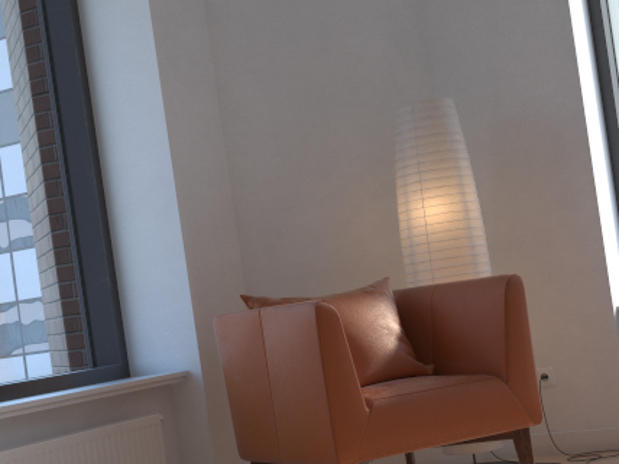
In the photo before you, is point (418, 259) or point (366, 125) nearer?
point (418, 259)

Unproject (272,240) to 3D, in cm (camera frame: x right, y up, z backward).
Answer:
(-16, -4, -553)

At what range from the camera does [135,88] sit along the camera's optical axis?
5167mm

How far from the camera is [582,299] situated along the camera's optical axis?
5550 mm

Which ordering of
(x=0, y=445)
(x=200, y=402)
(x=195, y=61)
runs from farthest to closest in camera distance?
(x=195, y=61) > (x=200, y=402) > (x=0, y=445)

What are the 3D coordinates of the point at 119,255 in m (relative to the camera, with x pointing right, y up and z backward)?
(-0.78, -0.09, -5.21)

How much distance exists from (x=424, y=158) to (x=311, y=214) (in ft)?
1.98

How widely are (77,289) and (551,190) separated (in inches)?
81.3

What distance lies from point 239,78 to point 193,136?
0.43 m

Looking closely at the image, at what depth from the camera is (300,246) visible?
5565 mm

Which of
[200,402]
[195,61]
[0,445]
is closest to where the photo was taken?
[0,445]

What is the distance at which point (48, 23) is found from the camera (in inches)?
208

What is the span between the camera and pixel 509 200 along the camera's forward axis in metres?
5.69

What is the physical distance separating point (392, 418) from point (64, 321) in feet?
5.06

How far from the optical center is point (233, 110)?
5532 millimetres

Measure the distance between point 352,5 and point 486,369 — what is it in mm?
1967

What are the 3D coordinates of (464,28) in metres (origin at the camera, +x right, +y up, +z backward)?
(0.68, 0.89, -5.77)

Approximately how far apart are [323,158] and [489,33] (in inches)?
35.6

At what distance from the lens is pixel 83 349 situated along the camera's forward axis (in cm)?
514

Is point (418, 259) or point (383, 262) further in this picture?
point (383, 262)

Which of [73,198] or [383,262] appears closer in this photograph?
[73,198]

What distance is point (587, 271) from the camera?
5538 millimetres

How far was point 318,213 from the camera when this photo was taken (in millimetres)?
5608
